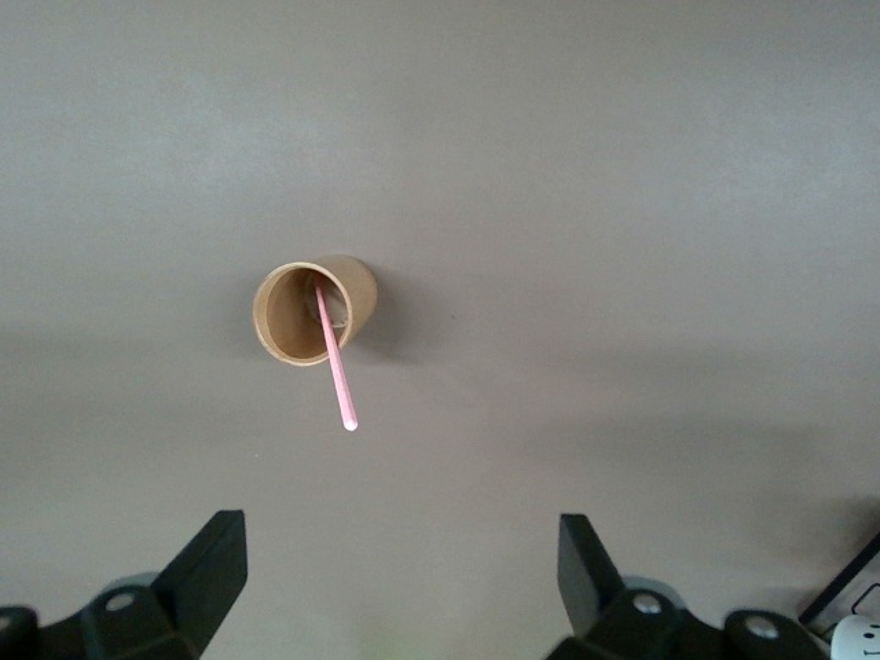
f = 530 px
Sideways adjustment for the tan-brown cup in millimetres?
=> 124 mm to the left
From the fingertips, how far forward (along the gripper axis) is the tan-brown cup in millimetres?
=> 307 mm
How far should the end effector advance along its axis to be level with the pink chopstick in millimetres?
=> 207 mm
